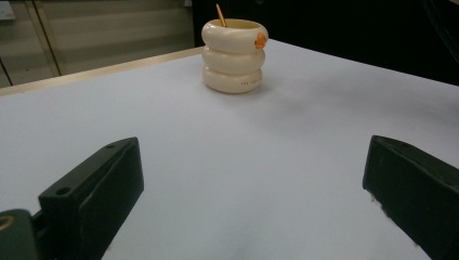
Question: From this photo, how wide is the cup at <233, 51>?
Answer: ~3.7 inches.

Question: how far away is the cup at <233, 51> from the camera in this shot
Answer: ~13.3 inches.

